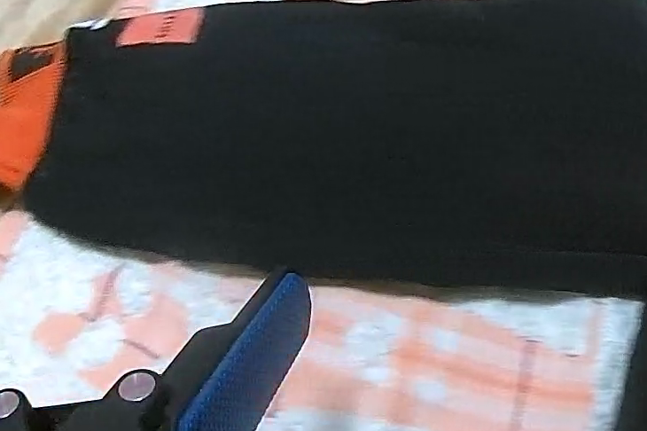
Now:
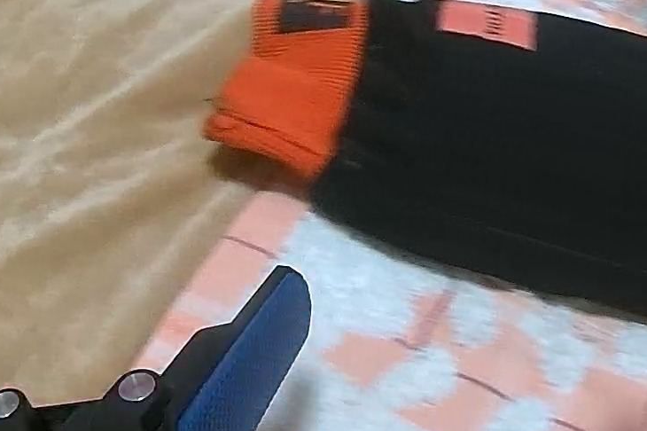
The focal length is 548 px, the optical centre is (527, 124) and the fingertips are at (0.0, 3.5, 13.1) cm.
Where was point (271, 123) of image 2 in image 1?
out of view
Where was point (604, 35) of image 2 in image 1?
[270, 10]
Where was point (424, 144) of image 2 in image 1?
[97, 147]
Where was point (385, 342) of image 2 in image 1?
[72, 318]
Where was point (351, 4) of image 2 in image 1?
[57, 43]
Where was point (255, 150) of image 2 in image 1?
out of view
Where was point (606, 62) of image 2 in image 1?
[264, 35]
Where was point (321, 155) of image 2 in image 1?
[24, 172]
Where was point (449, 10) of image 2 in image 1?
[132, 25]
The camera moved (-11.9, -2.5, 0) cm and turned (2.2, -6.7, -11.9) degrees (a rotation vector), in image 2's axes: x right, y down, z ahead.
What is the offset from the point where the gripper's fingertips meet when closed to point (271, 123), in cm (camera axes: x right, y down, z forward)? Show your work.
Same point in image 1: out of view, so can't triangulate
Estimated depth ≈ 17.6 cm
Right of the camera ≈ -8.9 cm
Down from the camera ≈ 0.0 cm
Offset = (right, down, depth) − fingertips = (-8.9, 0.0, 17.6) − (0.0, 3.5, 13.1) = (-8.9, -3.5, 4.5) cm
Between the fingers? no
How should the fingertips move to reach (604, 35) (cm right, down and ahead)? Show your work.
Same point in image 1: (270, 10)
Lens distortion: too large to triangulate
Estimated depth ≈ 25.2 cm
Right of the camera = (x − centre x) × depth / focal length = (604 − 527) × 25.2 / 548 = 3.5 cm
Down from the camera = (y − centre y) × depth / focal length = (35 − 124) × 25.2 / 548 = -4.1 cm
Offset = (right, down, depth) − fingertips = (3.5, -4.1, 25.2) − (0.0, 3.5, 13.1) = (3.5, -7.6, 12.1) cm
Between the fingers? no
